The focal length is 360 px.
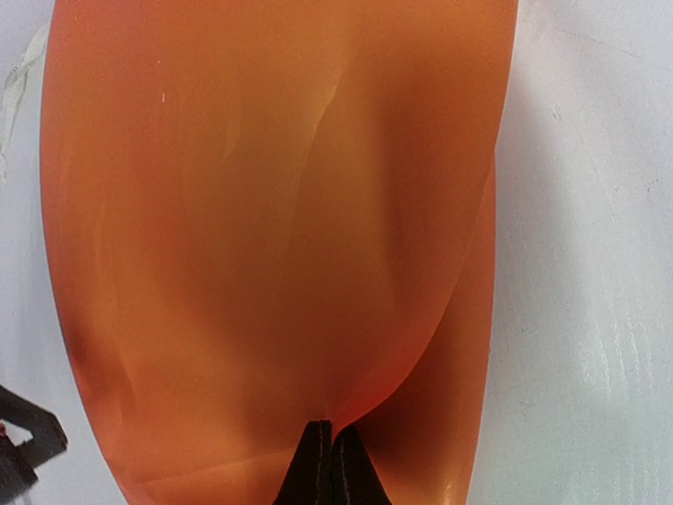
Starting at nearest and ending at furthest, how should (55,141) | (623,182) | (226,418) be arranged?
(623,182) → (226,418) → (55,141)

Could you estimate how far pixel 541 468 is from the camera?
7.9 cm

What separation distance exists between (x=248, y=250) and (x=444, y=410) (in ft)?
0.263

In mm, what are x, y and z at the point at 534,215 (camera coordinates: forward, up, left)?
(87, 10, -56)

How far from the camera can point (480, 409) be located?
0.088 meters

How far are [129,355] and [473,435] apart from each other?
15.1 centimetres

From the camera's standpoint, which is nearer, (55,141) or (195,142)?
(195,142)

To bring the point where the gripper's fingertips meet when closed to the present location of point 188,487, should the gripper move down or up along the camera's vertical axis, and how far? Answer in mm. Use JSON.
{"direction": "down", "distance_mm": 58}

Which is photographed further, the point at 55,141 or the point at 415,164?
the point at 55,141

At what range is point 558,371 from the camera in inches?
3.18

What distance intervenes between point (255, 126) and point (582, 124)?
0.105 metres

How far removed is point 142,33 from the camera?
137 mm

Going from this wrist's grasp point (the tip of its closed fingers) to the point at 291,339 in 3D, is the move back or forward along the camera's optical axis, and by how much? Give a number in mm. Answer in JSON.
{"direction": "forward", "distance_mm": 20}

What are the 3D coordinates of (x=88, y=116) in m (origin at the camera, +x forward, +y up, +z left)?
(0.152, 0.071, 0.125)

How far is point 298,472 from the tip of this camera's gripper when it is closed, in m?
0.023

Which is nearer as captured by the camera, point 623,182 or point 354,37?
point 623,182

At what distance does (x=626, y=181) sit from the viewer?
0.075 meters

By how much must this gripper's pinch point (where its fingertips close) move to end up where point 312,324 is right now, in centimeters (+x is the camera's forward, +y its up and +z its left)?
(1.7, 2.9, 0.7)

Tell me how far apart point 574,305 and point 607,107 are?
5.8 cm

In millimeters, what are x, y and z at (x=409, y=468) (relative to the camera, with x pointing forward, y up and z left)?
(93, -64, -24)

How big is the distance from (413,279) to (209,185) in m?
0.082

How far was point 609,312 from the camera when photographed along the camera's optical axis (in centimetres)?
7.6

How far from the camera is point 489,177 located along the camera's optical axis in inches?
3.61

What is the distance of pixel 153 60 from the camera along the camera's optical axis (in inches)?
5.36

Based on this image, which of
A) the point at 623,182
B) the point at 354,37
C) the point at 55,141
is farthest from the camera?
the point at 55,141

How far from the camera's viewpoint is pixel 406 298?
0.097 meters

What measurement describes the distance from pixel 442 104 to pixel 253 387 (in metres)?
0.111
